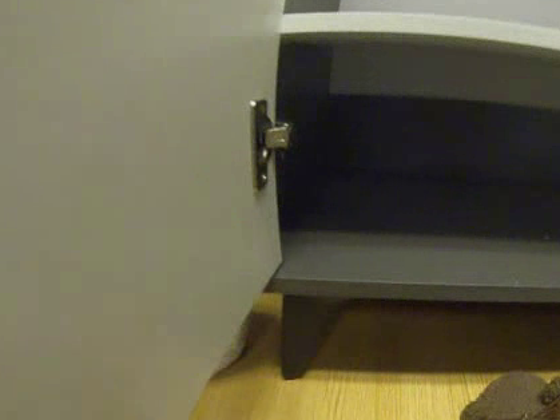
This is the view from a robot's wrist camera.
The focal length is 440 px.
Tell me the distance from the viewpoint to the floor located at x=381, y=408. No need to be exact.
Estimated at 324 mm.
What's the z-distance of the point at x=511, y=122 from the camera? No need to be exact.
About 483 mm from the camera.
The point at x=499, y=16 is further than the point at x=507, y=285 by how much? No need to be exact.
Just about 176 mm.
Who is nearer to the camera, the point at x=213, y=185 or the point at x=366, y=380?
The point at x=213, y=185, it seems.
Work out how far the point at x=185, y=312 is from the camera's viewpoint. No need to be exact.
205 mm.
